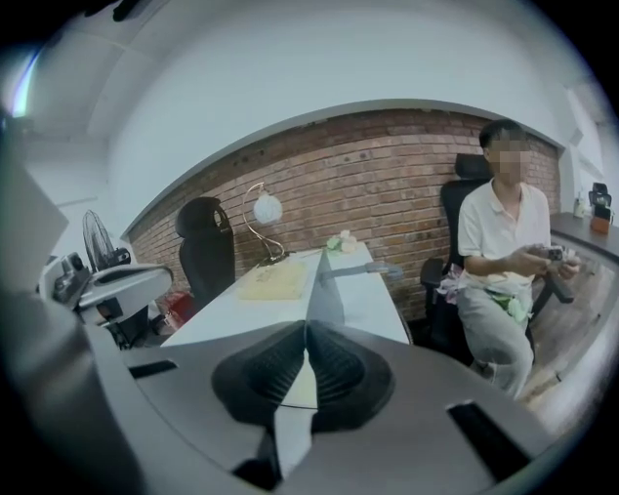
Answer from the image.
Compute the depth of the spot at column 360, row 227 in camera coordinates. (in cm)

About 78.5 centimetres.

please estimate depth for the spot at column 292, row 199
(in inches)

It's roughly 31.8 inches from the lens.

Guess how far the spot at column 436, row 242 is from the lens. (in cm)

I'd estimate 71.8 centimetres.

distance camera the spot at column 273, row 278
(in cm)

That's 47.2 centimetres.

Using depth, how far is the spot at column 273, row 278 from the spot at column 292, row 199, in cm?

Roughly 50.4 centimetres.

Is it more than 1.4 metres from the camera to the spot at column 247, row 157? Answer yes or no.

No

